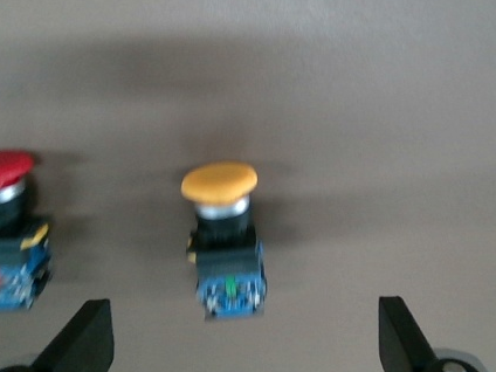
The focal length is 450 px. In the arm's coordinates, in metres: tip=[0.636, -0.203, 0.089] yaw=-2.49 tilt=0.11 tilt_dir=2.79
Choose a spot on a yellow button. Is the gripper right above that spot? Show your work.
Yellow button: at (221, 239)
Spot straight below the gripper: (244, 224)
Gap right in the image ≈ -0.012 m
Gap up in the image ≈ -0.007 m
Image right, in the arm's axes = (cos(yaw), sin(yaw)) = (cos(-2.49), sin(-2.49)) = (-0.795, -0.606)
Image up, in the arm's axes = (-sin(yaw), cos(yaw)) = (0.606, -0.795)
Move = gap right · image right + gap up · image up = -0.012 · (-0.795, -0.606) + (-0.007) · (0.606, -0.795) = (0.005, 0.013) m
Target = tip + move = (0.636, -0.203) + (0.005, 0.013) = (0.641, -0.190) m
Distance to move = √(0.005² + 0.013²) = 0.014 m
Lined up (within 0.02 m)? 0.014 < 0.02, so yes
